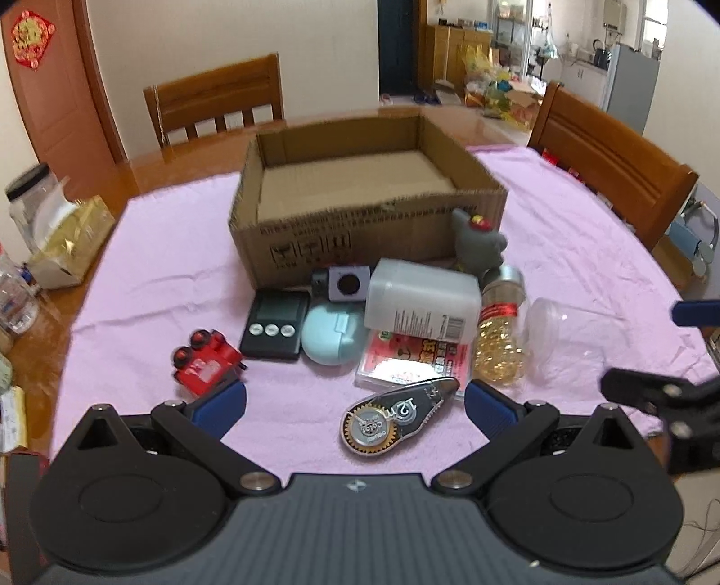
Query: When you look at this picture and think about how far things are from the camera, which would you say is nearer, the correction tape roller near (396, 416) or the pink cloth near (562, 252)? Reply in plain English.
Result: The correction tape roller, by the look of it.
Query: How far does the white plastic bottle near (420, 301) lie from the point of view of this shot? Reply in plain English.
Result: Maybe 23.6 cm.
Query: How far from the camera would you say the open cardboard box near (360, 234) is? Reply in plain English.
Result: That's 28.4 cm.
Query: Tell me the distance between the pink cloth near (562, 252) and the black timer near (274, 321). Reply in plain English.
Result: They're about 32.5 cm apart.
